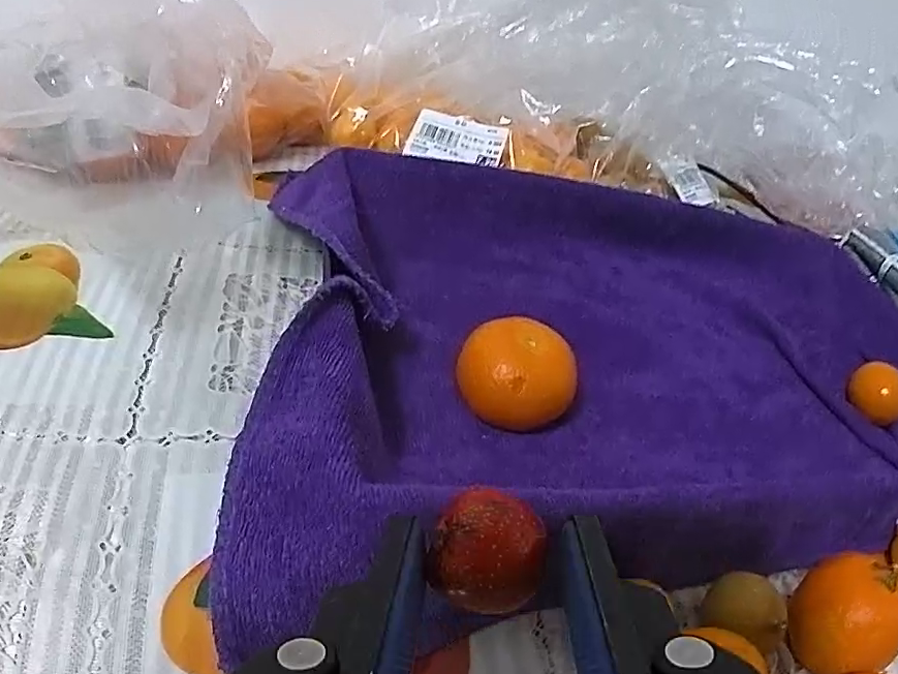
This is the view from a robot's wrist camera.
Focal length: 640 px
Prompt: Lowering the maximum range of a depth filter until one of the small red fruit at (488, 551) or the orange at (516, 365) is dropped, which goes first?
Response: the orange

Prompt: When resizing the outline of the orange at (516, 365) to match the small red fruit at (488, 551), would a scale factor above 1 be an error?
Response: yes

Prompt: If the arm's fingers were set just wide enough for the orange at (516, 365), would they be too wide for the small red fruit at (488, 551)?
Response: yes

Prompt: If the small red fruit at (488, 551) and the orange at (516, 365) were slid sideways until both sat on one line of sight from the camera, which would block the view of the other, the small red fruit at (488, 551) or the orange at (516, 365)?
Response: the small red fruit

